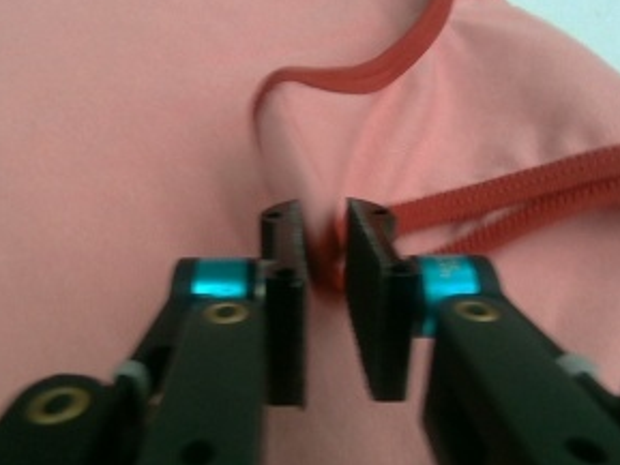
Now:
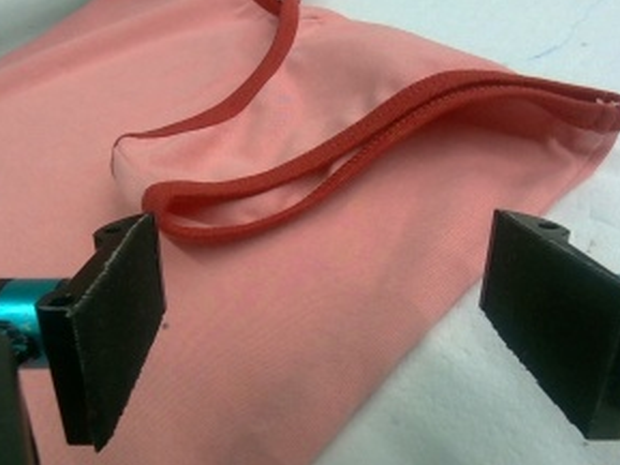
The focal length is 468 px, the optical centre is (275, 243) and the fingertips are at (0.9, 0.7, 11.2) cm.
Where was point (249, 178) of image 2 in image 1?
[401, 205]
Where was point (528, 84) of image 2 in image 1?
out of view
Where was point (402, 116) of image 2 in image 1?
[595, 182]
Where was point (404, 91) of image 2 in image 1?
[605, 150]
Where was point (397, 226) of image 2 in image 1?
[557, 311]
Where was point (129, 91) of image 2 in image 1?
[228, 7]
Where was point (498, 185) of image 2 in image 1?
out of view
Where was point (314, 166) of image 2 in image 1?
[475, 206]
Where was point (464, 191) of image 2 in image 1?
out of view
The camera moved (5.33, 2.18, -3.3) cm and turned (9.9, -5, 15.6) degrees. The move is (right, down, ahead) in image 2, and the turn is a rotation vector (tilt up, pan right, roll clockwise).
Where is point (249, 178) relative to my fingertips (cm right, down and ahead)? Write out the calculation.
Same point in image 1: (401, 205)
Lens distortion: small
With the camera's turn undone = (401, 205) rotated by (-9.9, 5, -15.6) degrees = (440, 246)
Disparity in x = 440 - 249 = 191 px
Pixels from centre = 440 - 275 = 165 px
Depth = (focal length * move right - pixels from centre * move ahead) / disparity = (468 * 5.33 - 165 * (-3.3)) / 191 = (2494.44 - (-544.5)) / 191 = 3038.94 / 191 = 15.9 cm
Right of the camera = (x - centre x) * depth / focal length = (249 - 275) * 15.9 / 468 = -0.9 cm
Down from the camera = (y - centre y) * depth / focal length = (178 - 243) * 15.9 / 468 = -2.2 cm
From the fingertips = (right, down, depth) - fingertips = (-0.9, -2.2, 15.9) - (0.9, 0.7, 11.2) = (-1.8, -2.9, 4.7) cm
Between the fingers? no
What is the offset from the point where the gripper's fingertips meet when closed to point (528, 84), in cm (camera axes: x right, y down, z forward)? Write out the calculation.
Same point in image 1: out of view, so can't triangulate
Estimated depth ~ 15.0 cm
Right of the camera = (x - centre x) * depth / focal length = (528 - 275) * 15.0 / 468 = 8.1 cm
Down from the camera = (y - centre y) * depth / focal length = (84 - 243) * 15.0 / 468 = -5.1 cm
From the fingertips = (right, down, depth) - fingertips = (8.1, -5.1, 15.0) - (0.9, 0.7, 11.2) = (7.2, -5.8, 3.8) cm
Between the fingers? no
